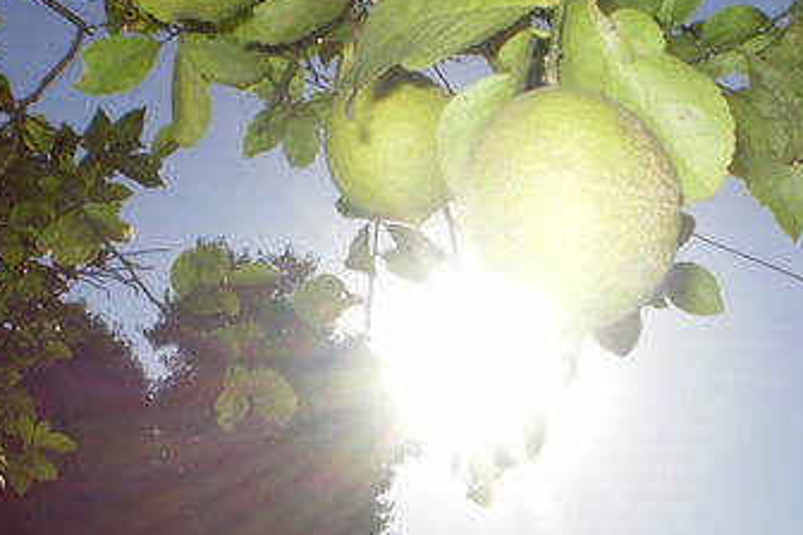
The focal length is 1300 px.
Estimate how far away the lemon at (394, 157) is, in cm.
56.1
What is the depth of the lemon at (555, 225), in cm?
45.1
